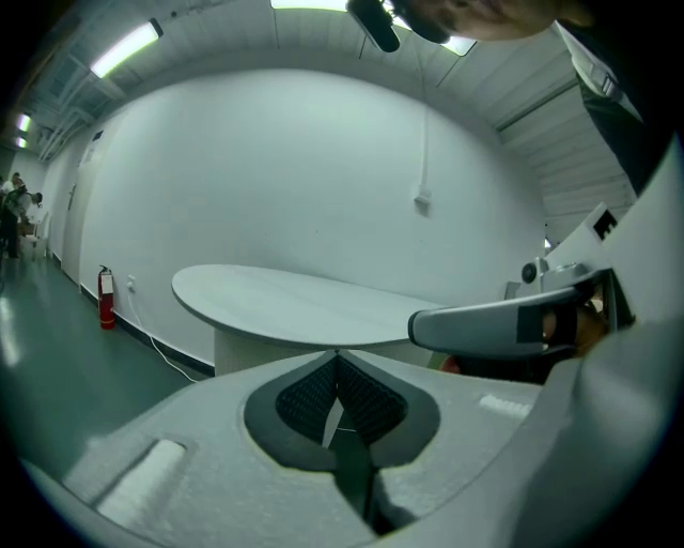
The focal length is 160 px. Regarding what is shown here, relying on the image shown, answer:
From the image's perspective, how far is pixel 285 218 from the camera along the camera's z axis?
0.738 meters

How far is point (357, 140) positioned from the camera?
29.49 inches

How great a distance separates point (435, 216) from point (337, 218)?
0.575 meters

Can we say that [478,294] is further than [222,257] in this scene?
Yes

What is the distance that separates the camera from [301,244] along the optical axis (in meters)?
0.755

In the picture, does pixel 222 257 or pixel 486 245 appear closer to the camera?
pixel 222 257

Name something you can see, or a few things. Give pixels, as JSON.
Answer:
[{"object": "red fire extinguisher", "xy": [106, 299]}]

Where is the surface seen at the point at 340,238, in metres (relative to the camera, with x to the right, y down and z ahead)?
(-0.003, -0.168, 0.776)

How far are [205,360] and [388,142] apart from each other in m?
1.689

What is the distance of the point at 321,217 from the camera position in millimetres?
758

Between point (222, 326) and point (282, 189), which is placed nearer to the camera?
point (222, 326)

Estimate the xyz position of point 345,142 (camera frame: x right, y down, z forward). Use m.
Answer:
(0.026, -0.710, 0.743)

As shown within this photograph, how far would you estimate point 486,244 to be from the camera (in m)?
0.909

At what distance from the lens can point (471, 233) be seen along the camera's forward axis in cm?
88.1

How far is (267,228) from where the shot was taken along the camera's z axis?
73.1cm

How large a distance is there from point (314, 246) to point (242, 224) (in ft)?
1.270

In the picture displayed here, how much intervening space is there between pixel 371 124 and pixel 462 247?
938 millimetres

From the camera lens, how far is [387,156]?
0.775 m
